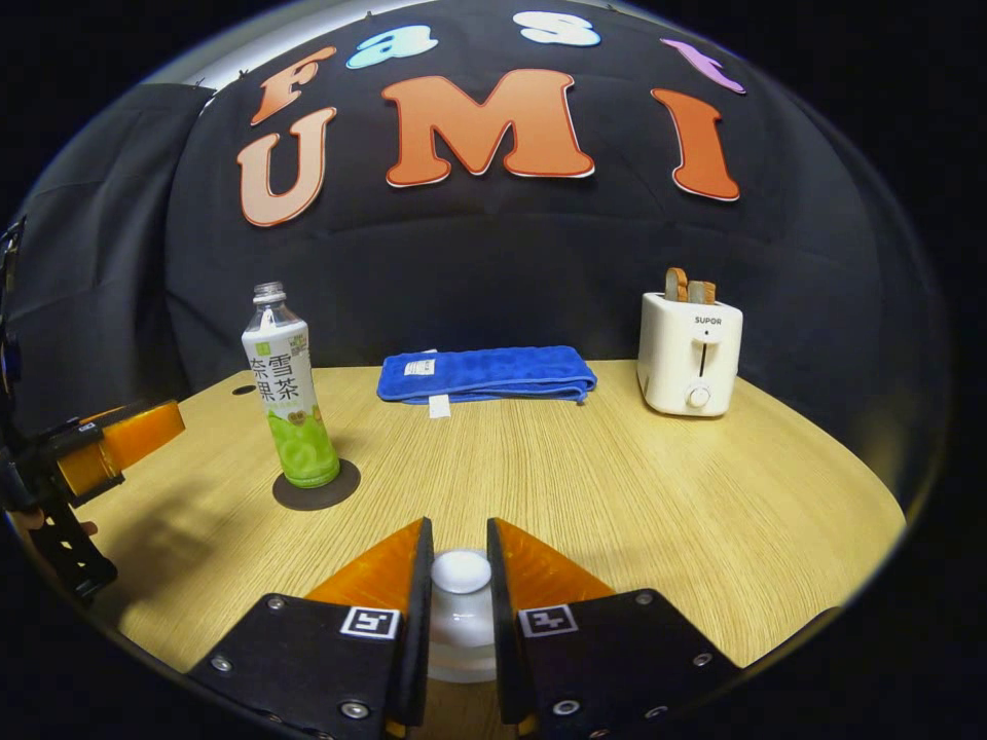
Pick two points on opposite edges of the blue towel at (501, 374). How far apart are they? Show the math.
Real size: about 39.0 cm
Edge pixels: (380, 376), (592, 373)
Size in pixels = sqrt((592 - 380)^2 + (376 - 373)^2) = 212 px
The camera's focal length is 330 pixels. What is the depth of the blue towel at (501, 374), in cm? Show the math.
Depth = focal length * real size / size in pixels = 330 * 39.0 / 212 = 60.7 cm
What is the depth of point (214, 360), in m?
0.849
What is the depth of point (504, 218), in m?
0.543
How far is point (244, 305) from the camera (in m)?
0.736
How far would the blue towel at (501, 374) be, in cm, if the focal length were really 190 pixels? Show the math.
Depth = focal length * real size / size in pixels = 190 * 39.0 / 212 = 35.0 cm
